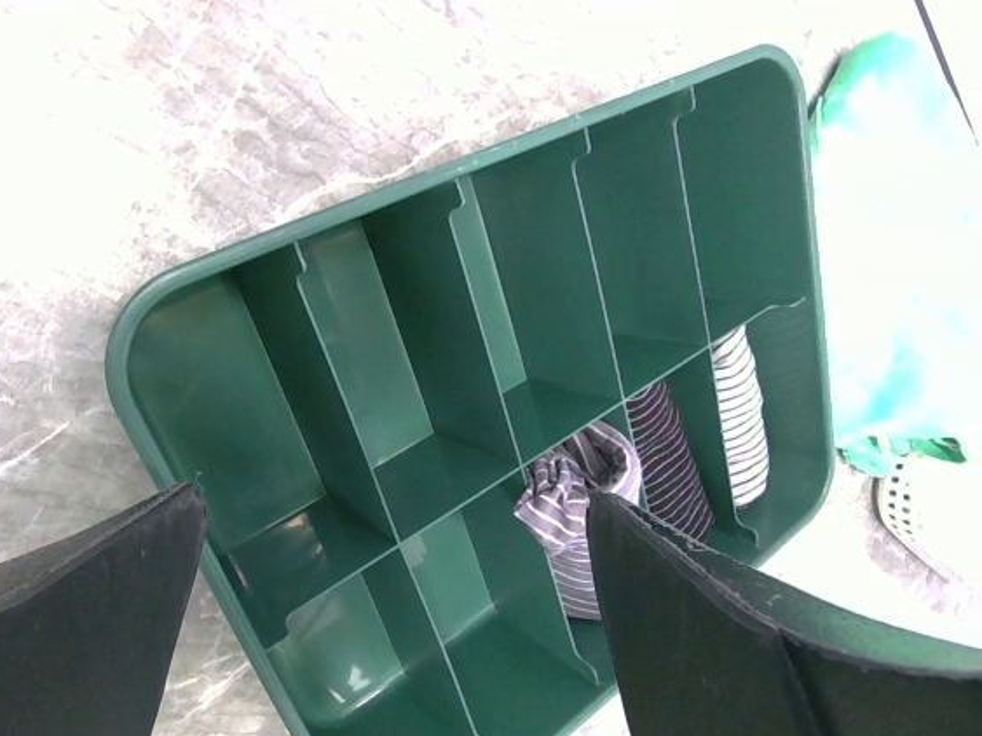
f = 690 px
Does the striped fabric at (595,461) appear on the right-hand side relative to the gripper? -> Yes
Moving forward 20 cm along where it's aimed, does the hand stay short of the striped fabric at (595,461)? -> No
Is the green divided tray at (356,374) positioned to the left or right of the gripper in this frame? Tell me briefly. -> With the gripper as reference, the green divided tray at (356,374) sits to the left.
What is the distance between the camera and the green divided tray at (356,374) in cm? Roughly is fine. Tell me briefly. -> The camera sees the green divided tray at (356,374) at a depth of 30 cm.
